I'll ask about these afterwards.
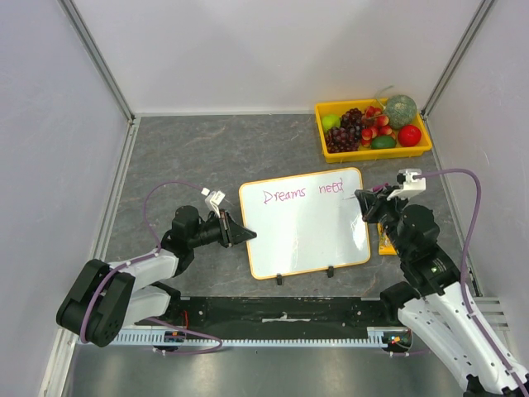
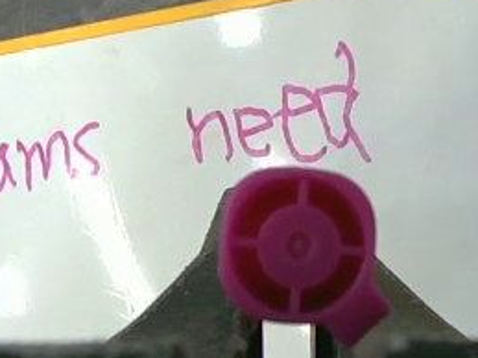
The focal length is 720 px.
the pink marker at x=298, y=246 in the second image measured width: 1.5 cm
